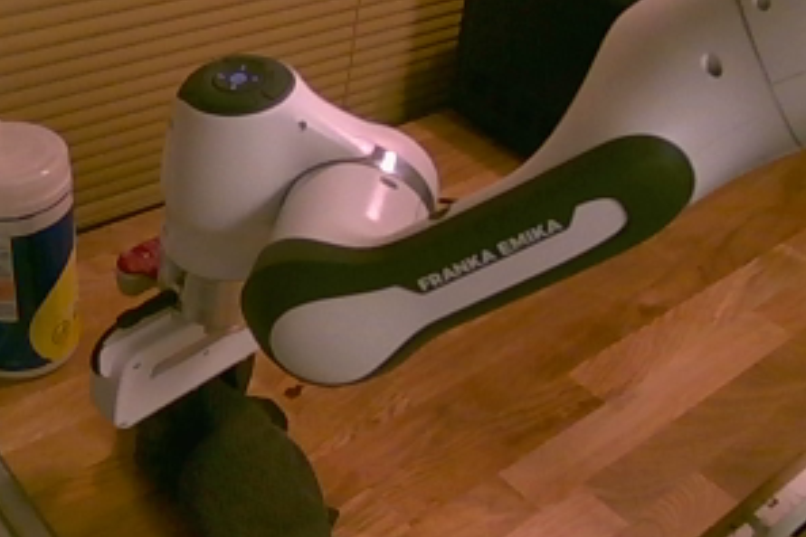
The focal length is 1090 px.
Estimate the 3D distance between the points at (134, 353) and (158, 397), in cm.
6.2
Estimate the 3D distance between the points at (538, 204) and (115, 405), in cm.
34.3
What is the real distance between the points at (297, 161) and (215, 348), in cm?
18.6
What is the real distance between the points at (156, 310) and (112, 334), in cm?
3.3
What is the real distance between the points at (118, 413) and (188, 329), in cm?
7.6
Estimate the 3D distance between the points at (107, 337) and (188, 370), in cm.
8.4
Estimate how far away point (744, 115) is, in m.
0.536
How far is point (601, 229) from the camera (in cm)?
55.3
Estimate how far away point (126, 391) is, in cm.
73.8
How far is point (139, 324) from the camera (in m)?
0.729
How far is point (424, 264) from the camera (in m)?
0.572
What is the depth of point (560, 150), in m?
0.553
